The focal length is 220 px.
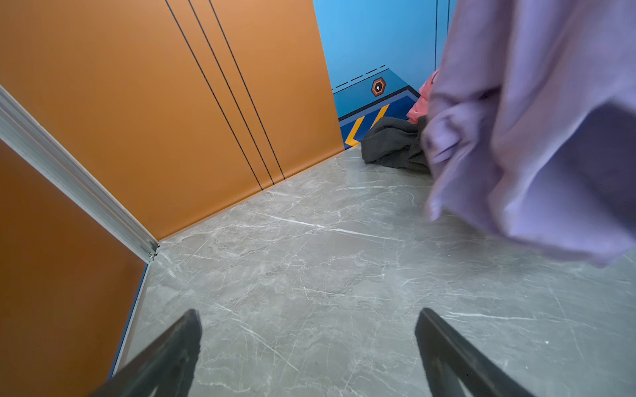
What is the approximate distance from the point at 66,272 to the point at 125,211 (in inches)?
7.11

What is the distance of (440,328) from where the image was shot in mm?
81

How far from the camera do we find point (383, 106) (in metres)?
0.655

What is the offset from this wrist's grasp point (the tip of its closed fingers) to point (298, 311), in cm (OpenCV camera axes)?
(-1.9, 11.6, 24.5)

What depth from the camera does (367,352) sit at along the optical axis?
275 mm

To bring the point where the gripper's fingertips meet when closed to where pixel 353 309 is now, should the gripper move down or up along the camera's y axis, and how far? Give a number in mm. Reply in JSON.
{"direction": "down", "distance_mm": 103}

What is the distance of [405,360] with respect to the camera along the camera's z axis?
259 mm

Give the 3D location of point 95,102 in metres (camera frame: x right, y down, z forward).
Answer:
(-0.429, -0.171, 0.443)

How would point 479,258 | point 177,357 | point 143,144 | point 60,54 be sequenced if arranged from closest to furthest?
1. point 177,357
2. point 479,258
3. point 60,54
4. point 143,144

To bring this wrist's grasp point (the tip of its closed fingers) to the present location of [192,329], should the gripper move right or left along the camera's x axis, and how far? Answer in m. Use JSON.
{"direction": "left", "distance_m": 0.045}

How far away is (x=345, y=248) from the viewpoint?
398 mm

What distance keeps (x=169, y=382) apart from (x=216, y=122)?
536 mm

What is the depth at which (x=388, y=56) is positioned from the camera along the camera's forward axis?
0.591 m

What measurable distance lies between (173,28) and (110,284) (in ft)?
1.665

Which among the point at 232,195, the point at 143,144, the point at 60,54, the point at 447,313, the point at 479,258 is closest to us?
the point at 447,313

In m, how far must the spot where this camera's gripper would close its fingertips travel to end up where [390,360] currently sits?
0.235

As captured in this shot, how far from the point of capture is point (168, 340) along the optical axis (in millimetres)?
74

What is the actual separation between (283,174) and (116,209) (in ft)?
1.363

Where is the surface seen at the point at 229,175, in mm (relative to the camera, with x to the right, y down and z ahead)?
(-222, -48, 605)

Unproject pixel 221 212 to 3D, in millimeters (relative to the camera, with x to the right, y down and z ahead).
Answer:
(-242, 45, 602)

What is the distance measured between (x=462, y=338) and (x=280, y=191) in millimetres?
530

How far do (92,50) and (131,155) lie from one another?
19.3 cm

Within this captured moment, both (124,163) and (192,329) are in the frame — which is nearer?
(192,329)

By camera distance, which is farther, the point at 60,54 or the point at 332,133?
the point at 332,133

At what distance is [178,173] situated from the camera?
1.838ft

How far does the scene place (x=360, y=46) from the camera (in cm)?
55.5

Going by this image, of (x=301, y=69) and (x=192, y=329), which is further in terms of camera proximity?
(x=301, y=69)
